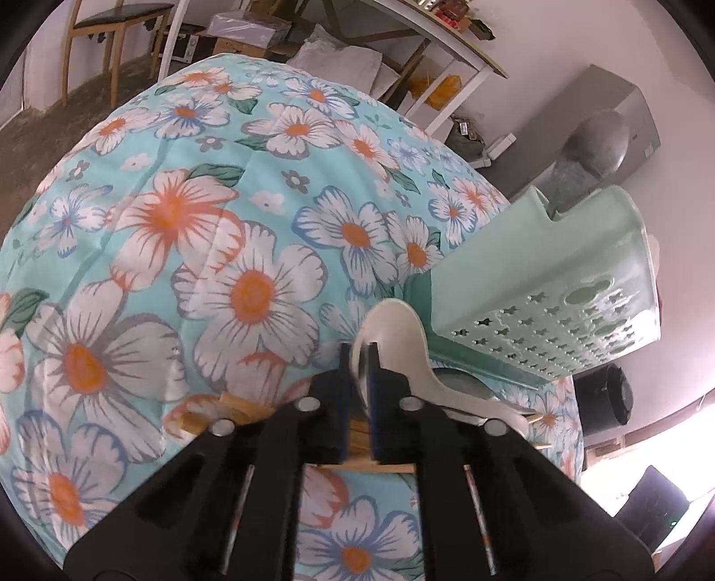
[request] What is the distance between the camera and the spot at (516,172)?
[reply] Estimated at 164.1 centimeters.
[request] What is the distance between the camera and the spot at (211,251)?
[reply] Estimated at 9.8 centimeters.
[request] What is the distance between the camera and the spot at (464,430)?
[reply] Estimated at 6.9 centimeters.
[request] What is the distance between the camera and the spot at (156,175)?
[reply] Estimated at 10.2 centimeters.
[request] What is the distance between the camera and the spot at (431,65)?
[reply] Estimated at 144.1 centimeters.
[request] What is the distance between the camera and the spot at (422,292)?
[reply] Estimated at 16.6 centimeters.
